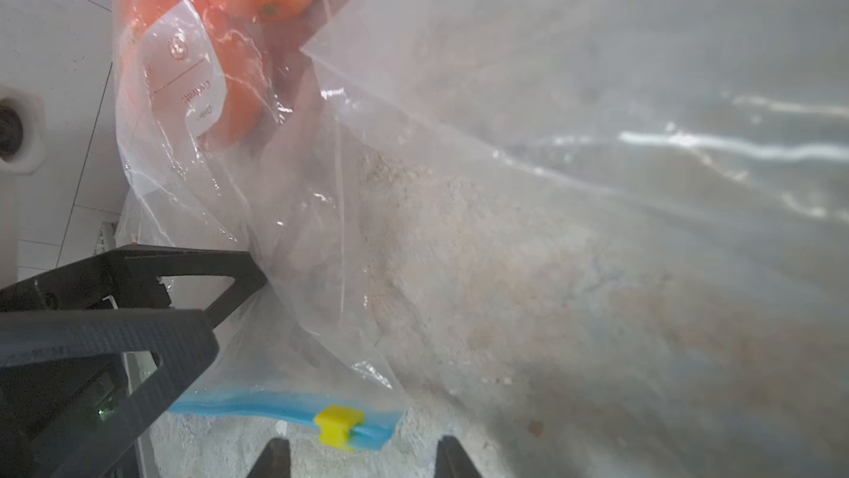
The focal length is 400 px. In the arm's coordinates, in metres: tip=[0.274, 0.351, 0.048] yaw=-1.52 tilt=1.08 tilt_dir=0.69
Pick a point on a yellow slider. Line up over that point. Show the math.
Yellow slider: pixel (338, 427)
Going straight down, the gripper lands at: (463, 429)
Offset right in the picture: about -0.029 m
Offset up in the picture: about -0.001 m
Picture right, in the arm's axes = (cos(yaw), sin(yaw)) = (cos(-1.52), sin(-1.52)) = (0.051, -0.999)
Picture up, in the arm's axes = (-sin(yaw), cos(yaw)) = (0.999, 0.051)
Move = offset right * picture right + offset up * picture up = -0.029 * (0.051, -0.999) + (-0.001) * (0.999, 0.051) = (-0.002, 0.029) m
New position = tip + move = (0.274, 0.351) + (-0.002, 0.029) = (0.272, 0.380) m
Length of the move = sqrt((-0.002)^2 + 0.029^2) = 0.029 m
Lined up already (within 0.02 m)? 0.029 >= 0.02, so no
